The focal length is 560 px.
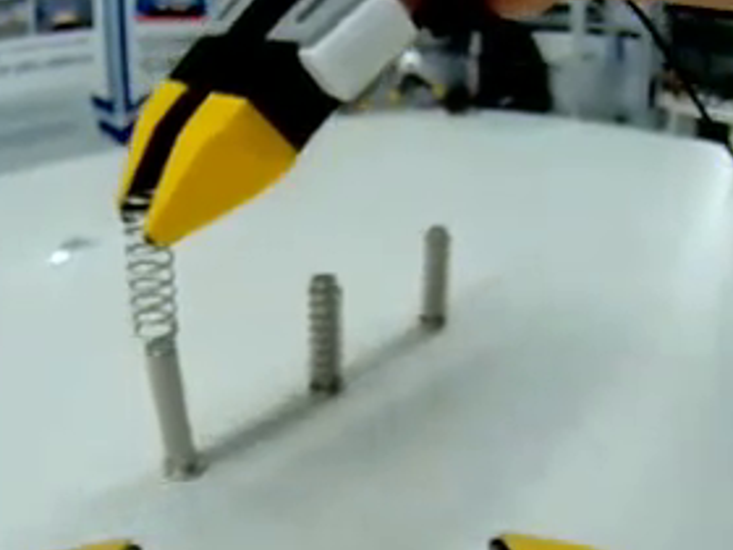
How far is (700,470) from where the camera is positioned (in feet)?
0.650

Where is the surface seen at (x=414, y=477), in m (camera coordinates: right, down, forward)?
(0.020, 0.078, 0.204)

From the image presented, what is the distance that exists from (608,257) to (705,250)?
0.439ft

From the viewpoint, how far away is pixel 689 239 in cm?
50.3

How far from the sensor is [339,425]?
235 millimetres

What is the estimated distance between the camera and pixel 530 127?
1.307m

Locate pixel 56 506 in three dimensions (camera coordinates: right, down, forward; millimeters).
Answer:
(-116, 88, 173)

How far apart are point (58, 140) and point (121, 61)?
128.0cm

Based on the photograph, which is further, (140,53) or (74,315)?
(140,53)

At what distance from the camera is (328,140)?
1030 mm

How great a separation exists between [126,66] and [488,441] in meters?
2.287

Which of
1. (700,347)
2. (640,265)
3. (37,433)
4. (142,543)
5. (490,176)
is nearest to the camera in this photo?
(142,543)

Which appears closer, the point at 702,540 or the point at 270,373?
the point at 702,540

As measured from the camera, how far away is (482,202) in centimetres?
60.2

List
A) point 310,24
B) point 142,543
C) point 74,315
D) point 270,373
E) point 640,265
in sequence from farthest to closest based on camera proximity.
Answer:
point 640,265, point 74,315, point 270,373, point 142,543, point 310,24

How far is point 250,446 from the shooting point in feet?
0.717

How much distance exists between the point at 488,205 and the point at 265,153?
0.462 metres

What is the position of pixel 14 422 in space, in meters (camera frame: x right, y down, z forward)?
(-0.164, 0.070, 0.217)

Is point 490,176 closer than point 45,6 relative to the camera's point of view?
Yes

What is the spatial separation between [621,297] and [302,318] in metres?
0.224

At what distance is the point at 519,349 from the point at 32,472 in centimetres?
25.0

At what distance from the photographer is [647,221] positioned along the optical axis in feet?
1.831

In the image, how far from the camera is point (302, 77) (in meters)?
0.146
